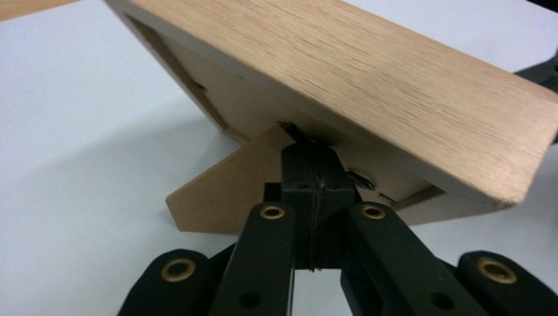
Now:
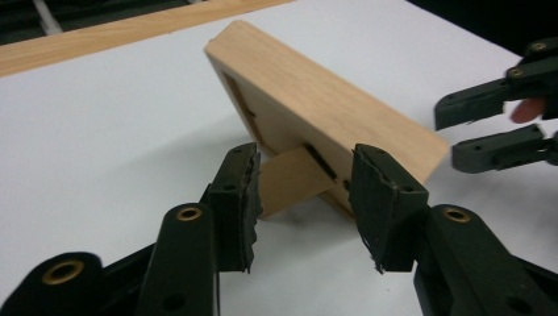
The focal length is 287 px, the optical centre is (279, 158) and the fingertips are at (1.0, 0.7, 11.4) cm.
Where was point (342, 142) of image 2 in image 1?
[351, 112]
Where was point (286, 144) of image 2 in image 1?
[257, 123]
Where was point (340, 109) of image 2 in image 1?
[341, 53]
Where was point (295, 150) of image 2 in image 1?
[270, 131]
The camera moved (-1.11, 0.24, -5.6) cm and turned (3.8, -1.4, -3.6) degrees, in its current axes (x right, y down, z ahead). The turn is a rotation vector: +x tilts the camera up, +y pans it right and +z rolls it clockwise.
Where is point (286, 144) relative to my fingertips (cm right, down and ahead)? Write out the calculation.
Same point in image 1: (257, 123)
Lens distortion: small
Corrected for the turn = (257, 123) rotated by (-3.8, 1.4, 3.6) degrees = (266, 141)
Shift in x = 266 - 286 = -20 px
Pixels from centre = 266 - 279 = -13 px
Depth = (focal length × move right - pixels from centre × move ahead) / shift = (287 × (-1.11) - (-13) × (-5.6)) / (-20) = (-318.57 - 72.8) / (-20) = -391.37 / (-20) = 19.6 cm
Right of the camera = (x - centre x) × depth / focal length = (286 - 279) × 19.6 / 287 = 0.5 cm
Down from the camera = (y - centre y) × depth / focal length = (144 - 158) × 19.6 / 287 = -1.0 cm
From the fingertips = (right, down, depth) - fingertips = (0.5, -1.0, 19.6) - (1.0, 0.7, 11.4) = (-0.5, -1.7, 8.2) cm
Would the fingertips close on that exact spot? no
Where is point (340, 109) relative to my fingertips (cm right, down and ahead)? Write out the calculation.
Same point in image 1: (341, 53)
Lens distortion: small
Corrected for the turn = (341, 53) rotated by (-3.8, 1.4, 3.6) degrees = (353, 78)
Shift in y = 78 - 109 = -31 px
Pixels from centre = 78 - 158 = -80 px
Depth = (focal length × move down - pixels from centre × move ahead) / shift = (287 × 0.24 - (-80) × (-5.6)) / (-31) = (68.88 - 448) / (-31) = -379.12 / (-31) = 12.2 cm
Right of the camera = (x - centre x) × depth / focal length = (340 - 279) × 12.2 / 287 = 2.6 cm
Down from the camera = (y - centre y) × depth / focal length = (109 - 158) × 12.2 / 287 = -2.1 cm
From the fingertips = (right, down, depth) - fingertips = (2.6, -2.1, 12.2) - (1.0, 0.7, 11.4) = (1.6, -2.8, 0.8) cm
Would the fingertips close on that exact spot? no
